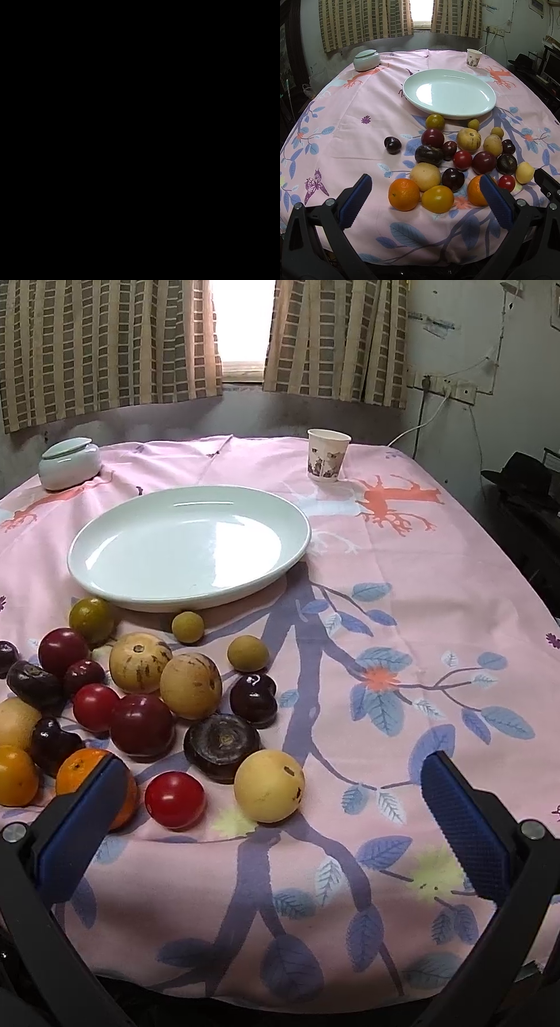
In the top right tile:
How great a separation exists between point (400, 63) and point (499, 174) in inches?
23.76

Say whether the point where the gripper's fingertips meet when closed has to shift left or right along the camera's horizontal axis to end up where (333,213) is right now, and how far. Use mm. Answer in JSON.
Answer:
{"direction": "left", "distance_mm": 58}

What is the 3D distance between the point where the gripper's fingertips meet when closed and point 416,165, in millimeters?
64

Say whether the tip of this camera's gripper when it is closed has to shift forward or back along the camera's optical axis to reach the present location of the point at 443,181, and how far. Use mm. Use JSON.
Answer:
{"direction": "forward", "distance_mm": 49}

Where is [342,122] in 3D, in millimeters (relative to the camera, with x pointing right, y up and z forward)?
(-203, 45, 298)

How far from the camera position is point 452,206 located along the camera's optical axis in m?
0.169

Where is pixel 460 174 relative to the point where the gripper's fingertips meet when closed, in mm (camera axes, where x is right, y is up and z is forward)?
(52, -18, 48)

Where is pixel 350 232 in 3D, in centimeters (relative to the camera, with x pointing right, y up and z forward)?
(-9.9, -13.0, 13.1)

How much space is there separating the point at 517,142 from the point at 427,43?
3.953 ft

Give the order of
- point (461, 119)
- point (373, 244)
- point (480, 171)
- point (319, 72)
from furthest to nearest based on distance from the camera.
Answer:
1. point (319, 72)
2. point (461, 119)
3. point (480, 171)
4. point (373, 244)

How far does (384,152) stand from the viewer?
0.783 feet

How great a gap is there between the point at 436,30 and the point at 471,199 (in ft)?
3.985

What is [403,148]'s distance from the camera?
24.3cm

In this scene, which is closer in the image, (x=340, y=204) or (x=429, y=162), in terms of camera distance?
(x=340, y=204)

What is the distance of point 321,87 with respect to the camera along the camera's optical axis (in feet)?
2.790

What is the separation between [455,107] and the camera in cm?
31.0

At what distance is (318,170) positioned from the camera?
0.666ft

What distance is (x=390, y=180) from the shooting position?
20.2 centimetres

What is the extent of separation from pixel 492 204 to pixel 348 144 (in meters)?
0.271

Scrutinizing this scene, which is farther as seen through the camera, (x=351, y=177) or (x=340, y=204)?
(x=351, y=177)

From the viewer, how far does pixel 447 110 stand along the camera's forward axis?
0.992ft

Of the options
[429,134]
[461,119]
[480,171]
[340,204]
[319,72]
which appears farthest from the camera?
[319,72]

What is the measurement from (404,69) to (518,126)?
45.0 centimetres

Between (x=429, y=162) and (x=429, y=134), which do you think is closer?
(x=429, y=162)

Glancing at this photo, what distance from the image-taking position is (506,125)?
0.895 feet

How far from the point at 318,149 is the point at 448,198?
28.8 centimetres

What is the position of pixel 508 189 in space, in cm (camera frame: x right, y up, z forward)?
(13.3, -7.6, 15.8)
